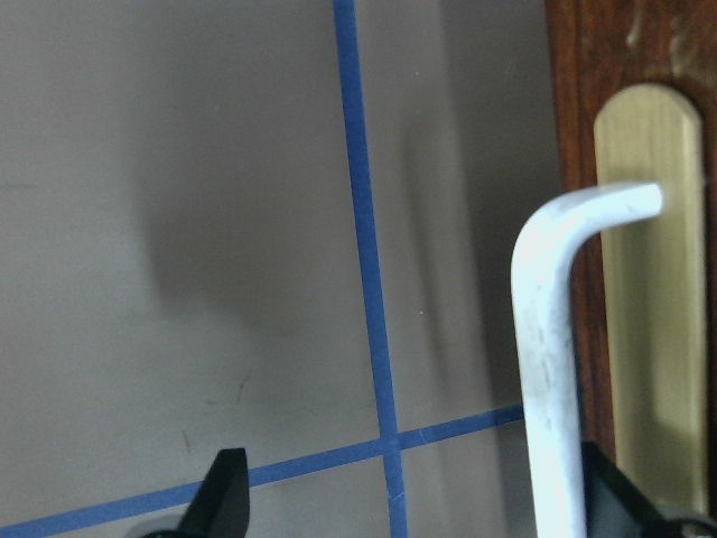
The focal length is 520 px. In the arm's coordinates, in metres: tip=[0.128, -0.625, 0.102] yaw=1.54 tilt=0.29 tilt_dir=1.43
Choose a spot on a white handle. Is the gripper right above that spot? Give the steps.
White handle: at (556, 230)
Where the gripper would land: (327, 355)
Gap right in the image ~ 0.023 m
Gap up in the image ~ 0.072 m
Image right, in the arm's axes = (cos(yaw), sin(yaw)) = (cos(1.54), sin(1.54)) = (0.031, 1.000)
Image up, in the arm's axes = (-sin(yaw), cos(yaw)) = (-1.000, 0.031)
Move = gap right * image right + gap up * image up = 0.023 * (0.031, 1.000) + 0.072 * (-1.000, 0.031) = (-0.071, 0.025) m
New position = tip + move = (0.128, -0.625) + (-0.071, 0.025) = (0.057, -0.600) m
Length of the move = sqrt((-0.071)**2 + 0.025**2) = 0.075 m
Lined up (within 0.02 m)? 0.075 >= 0.02, so no
